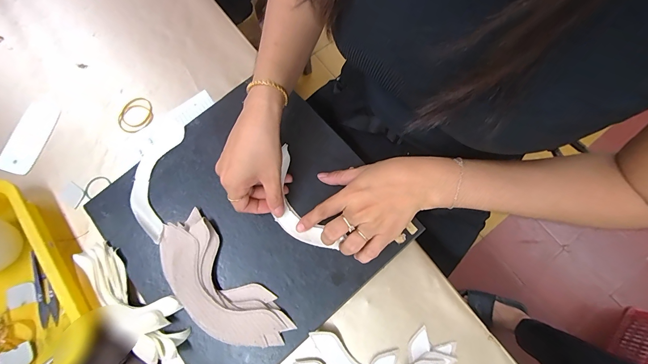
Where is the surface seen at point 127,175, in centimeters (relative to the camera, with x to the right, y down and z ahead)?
(-25.2, -0.9, 38.7)

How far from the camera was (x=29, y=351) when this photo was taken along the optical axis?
0.350 meters

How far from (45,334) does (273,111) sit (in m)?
0.379

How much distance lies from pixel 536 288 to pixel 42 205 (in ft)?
4.288

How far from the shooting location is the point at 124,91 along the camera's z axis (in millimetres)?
447

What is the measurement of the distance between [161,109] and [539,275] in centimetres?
123.2

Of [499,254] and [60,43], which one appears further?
[499,254]

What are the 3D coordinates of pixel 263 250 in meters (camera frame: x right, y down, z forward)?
(-0.073, 0.083, 0.362)

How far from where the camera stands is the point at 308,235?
0.361 meters

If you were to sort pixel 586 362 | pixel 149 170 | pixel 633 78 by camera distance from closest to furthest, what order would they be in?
pixel 633 78
pixel 149 170
pixel 586 362

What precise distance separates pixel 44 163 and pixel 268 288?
1.199ft

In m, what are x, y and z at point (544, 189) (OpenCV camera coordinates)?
(0.206, 0.007, 0.283)

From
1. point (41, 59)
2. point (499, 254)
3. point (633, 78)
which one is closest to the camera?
point (633, 78)

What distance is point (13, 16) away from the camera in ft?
1.591

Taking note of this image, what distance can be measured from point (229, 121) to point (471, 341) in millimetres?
405

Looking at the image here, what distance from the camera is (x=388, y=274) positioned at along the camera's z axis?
1.208ft

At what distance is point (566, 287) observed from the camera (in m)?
1.036

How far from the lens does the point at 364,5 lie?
22.9 cm

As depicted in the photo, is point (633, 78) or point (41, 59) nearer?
point (633, 78)

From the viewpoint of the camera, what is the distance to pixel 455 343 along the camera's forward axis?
347 mm

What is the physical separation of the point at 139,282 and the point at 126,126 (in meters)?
0.221

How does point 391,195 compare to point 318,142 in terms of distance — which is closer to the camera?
point 391,195

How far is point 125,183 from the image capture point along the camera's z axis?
1.264 feet
